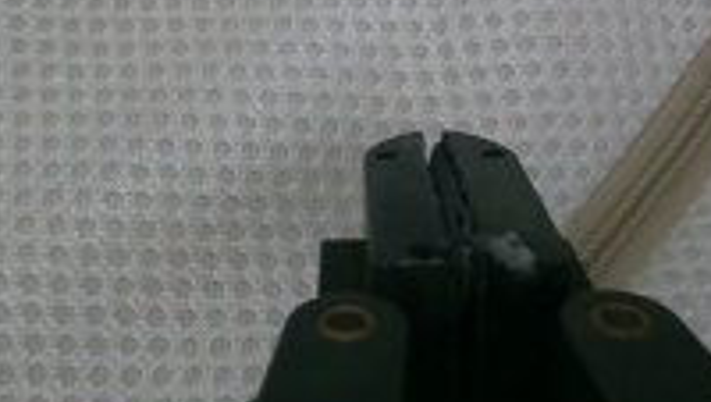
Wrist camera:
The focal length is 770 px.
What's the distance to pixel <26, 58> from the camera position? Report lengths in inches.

Approximately 5.1 in.

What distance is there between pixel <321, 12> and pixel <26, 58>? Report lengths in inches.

I get 2.0 in.

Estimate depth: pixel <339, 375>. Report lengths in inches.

2.6 in or so.

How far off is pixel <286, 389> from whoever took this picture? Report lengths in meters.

Roughly 0.064 m from the viewpoint.

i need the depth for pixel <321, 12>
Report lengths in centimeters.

The depth is 13.8 cm.

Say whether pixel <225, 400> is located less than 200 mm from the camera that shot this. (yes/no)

Yes

